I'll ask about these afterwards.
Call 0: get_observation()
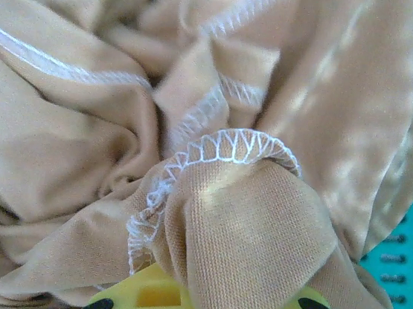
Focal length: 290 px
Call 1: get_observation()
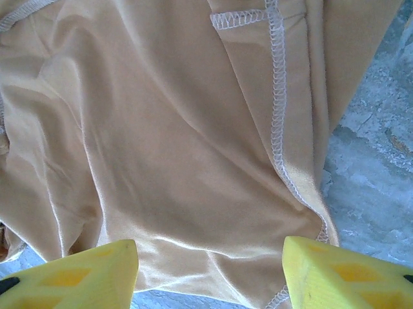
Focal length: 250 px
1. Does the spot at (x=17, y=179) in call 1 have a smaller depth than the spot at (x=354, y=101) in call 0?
no
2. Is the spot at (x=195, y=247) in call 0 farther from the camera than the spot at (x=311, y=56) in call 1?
no
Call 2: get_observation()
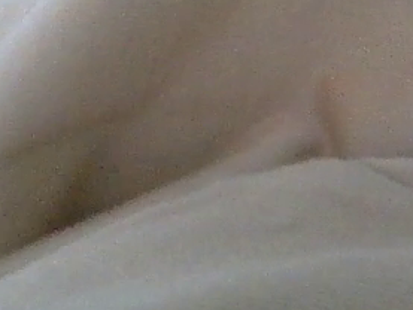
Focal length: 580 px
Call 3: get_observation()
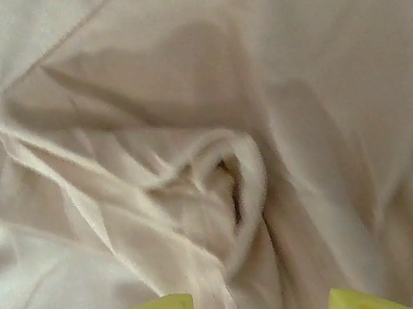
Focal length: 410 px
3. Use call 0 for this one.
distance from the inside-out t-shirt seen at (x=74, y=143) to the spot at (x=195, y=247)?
2.8 inches
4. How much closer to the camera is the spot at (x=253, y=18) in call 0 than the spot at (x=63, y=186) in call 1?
2.7 inches
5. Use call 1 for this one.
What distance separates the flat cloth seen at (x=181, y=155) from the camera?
5.6 inches
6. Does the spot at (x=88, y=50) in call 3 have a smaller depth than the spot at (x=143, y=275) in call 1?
yes
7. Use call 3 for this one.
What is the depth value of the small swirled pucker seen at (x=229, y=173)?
5.6 inches
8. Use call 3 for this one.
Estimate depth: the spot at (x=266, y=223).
5.5 inches
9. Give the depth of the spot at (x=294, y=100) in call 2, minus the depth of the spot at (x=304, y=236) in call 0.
1.3 inches
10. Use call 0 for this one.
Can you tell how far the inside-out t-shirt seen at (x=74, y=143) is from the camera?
4.4 inches
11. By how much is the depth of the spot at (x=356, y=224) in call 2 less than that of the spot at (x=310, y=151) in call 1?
1.2 inches
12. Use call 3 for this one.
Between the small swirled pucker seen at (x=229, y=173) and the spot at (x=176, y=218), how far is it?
1.0 inches
